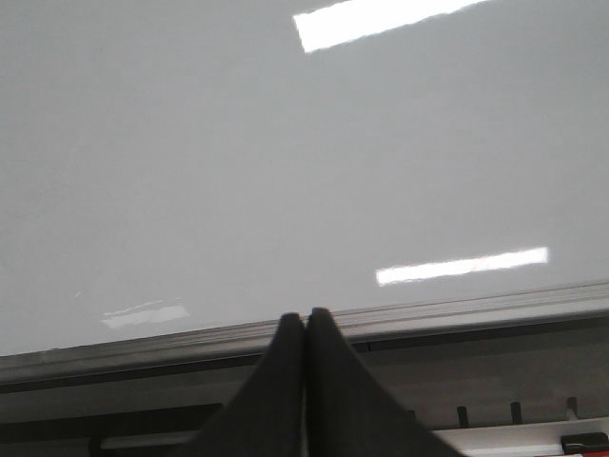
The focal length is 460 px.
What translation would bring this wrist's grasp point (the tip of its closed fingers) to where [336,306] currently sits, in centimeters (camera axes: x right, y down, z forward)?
(1.8, 2.8, 20.1)

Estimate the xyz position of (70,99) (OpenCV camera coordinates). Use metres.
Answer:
(-0.200, -0.100, 0.396)

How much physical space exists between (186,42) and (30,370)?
285mm

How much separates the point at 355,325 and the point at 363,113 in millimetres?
147

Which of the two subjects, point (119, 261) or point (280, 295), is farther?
point (119, 261)

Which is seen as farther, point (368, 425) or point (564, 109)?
point (564, 109)

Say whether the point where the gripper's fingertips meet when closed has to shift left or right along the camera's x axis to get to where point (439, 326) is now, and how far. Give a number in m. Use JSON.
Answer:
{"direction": "right", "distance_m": 0.083}

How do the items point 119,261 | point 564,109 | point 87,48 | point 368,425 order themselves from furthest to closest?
point 87,48, point 119,261, point 564,109, point 368,425

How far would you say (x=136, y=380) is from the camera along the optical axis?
36.0cm

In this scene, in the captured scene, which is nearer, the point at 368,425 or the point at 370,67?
the point at 368,425

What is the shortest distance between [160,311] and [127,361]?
0.042 metres

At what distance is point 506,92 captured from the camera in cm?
31.0

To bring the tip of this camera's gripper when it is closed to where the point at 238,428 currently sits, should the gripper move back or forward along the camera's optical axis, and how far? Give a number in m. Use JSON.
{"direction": "back", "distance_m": 0.050}

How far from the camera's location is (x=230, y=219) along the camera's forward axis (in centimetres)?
34.5

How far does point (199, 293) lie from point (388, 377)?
0.503 ft

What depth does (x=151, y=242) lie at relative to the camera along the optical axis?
0.359 metres

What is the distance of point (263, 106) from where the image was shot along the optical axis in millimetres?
351

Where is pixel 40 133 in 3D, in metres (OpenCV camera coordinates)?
(-0.228, -0.072, 0.400)

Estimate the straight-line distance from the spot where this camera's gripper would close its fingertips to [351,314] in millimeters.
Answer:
203

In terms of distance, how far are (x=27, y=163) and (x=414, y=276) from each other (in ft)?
1.095

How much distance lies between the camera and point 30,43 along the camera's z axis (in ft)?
1.359

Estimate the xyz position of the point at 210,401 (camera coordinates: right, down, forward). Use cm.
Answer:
(-8.2, 15.3, 39.2)

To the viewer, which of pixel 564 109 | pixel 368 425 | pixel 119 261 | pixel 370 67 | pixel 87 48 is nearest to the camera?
pixel 368 425

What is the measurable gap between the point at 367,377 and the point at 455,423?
346 millimetres

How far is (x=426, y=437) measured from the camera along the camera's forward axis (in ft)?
0.213

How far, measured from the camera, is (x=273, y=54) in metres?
0.355

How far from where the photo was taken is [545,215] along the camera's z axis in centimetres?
29.4
